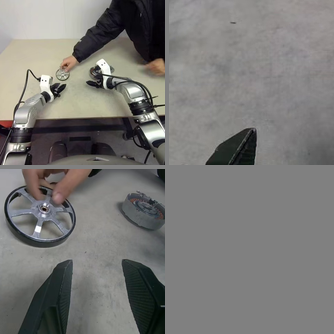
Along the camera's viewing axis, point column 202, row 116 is 17 centimeters out.
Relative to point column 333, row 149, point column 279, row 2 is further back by 5 centimeters.
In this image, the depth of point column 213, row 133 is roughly 17 centimeters.
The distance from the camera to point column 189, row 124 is 17 centimeters.
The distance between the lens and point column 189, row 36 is 20 centimeters.
